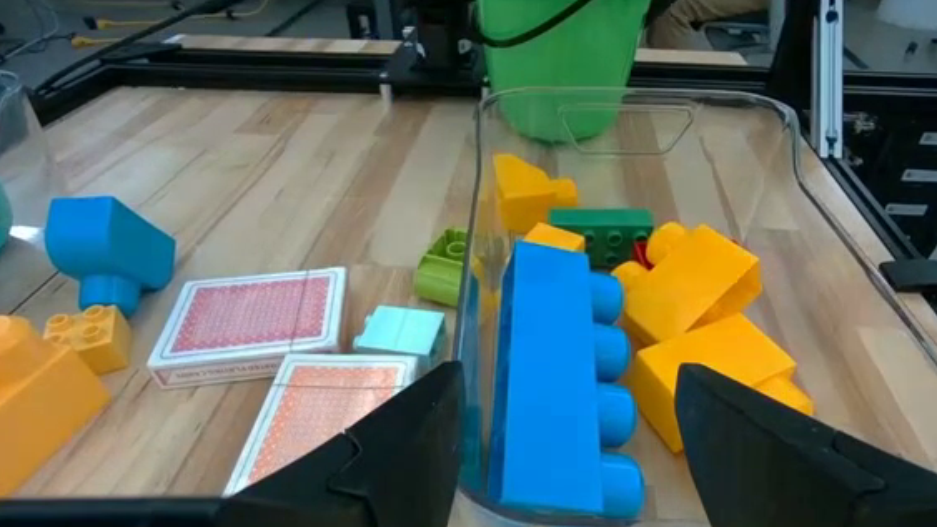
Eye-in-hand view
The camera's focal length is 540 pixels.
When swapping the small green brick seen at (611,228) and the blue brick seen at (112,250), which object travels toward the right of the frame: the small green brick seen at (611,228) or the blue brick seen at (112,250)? The blue brick.
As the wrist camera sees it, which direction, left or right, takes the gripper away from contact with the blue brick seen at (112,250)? Right.
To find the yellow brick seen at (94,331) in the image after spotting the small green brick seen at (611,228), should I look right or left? Left.
